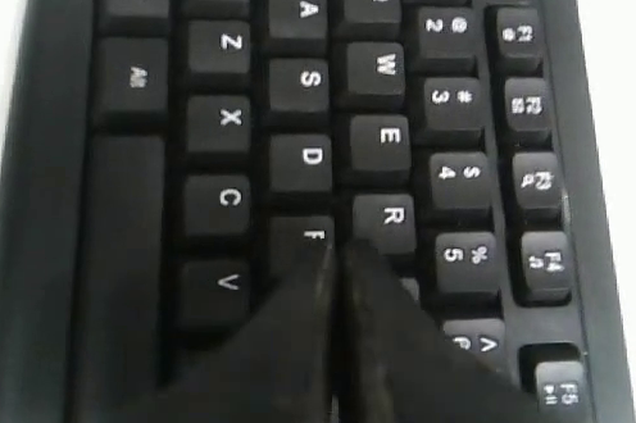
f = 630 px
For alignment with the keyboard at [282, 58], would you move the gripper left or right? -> That's left.
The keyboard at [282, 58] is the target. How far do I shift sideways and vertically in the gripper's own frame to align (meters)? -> Go 0.013 m to the left and 0.038 m up.
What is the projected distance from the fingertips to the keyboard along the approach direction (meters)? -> 0.051 m.
